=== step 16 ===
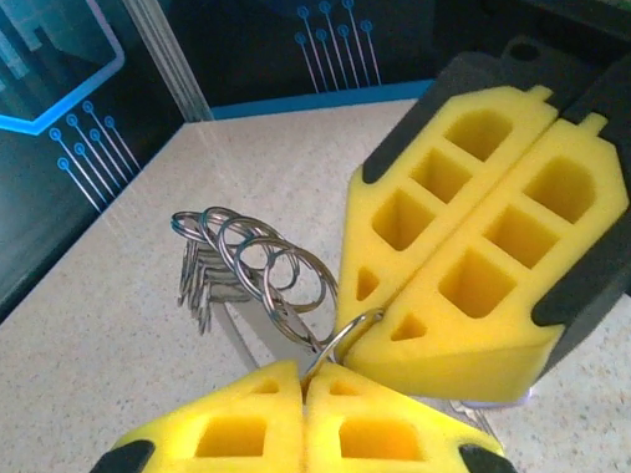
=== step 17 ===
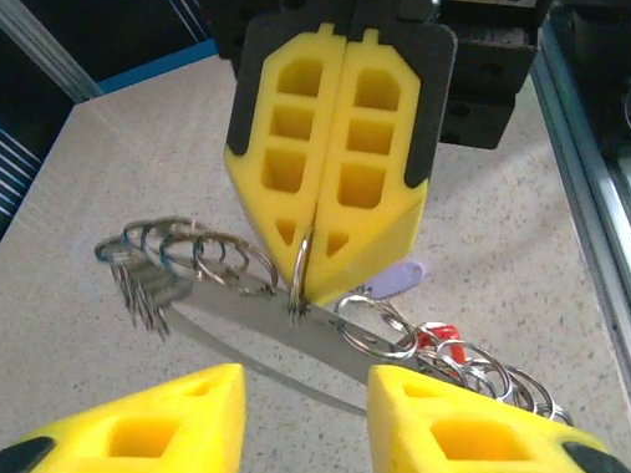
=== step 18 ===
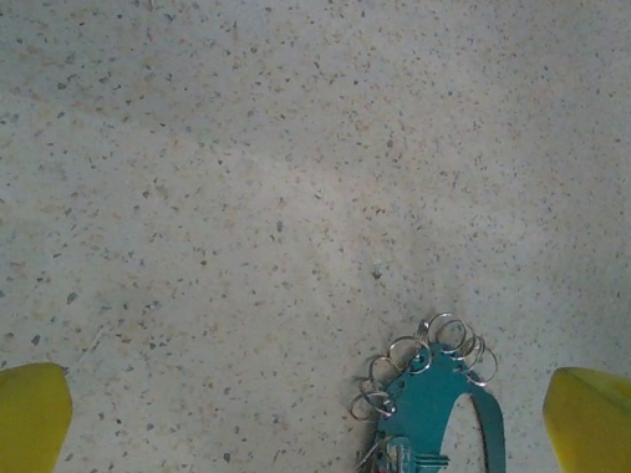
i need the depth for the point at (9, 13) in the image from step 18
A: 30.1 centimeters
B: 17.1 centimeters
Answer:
B
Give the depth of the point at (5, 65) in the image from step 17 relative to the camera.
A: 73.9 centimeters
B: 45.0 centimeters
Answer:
A
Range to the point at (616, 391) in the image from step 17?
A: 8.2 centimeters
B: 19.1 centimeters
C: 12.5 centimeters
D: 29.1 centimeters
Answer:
D
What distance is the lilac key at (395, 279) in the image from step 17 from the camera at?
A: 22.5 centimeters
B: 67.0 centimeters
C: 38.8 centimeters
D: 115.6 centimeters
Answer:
C
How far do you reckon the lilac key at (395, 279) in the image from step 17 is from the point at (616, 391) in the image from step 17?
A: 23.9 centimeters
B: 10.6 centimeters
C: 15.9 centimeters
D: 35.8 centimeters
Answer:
C
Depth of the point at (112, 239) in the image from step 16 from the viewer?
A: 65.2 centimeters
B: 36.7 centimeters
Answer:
A
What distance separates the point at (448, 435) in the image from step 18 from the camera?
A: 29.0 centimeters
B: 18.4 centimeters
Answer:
A
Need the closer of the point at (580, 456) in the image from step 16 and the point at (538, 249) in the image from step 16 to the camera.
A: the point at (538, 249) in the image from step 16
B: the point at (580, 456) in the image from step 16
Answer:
A
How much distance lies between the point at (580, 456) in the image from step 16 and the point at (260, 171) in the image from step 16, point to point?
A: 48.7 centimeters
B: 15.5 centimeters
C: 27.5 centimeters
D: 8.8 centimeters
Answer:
A
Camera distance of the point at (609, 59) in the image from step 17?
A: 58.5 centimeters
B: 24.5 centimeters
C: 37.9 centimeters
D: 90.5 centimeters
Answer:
C
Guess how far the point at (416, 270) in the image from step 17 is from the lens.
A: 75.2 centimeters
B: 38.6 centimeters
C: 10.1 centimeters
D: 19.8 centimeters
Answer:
B
